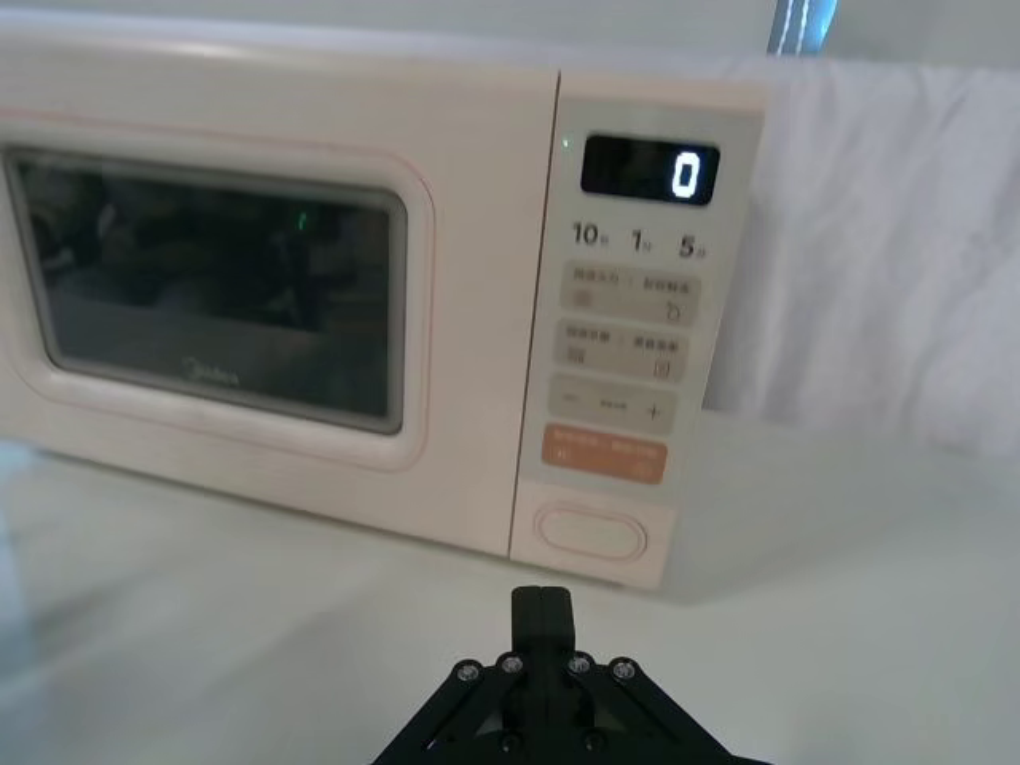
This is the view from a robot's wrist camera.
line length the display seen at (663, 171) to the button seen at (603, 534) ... 17.6 cm
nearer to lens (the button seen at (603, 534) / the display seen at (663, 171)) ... the display
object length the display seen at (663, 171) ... 5.3 cm
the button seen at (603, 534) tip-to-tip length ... 5.7 cm
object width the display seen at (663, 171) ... 2.2 cm
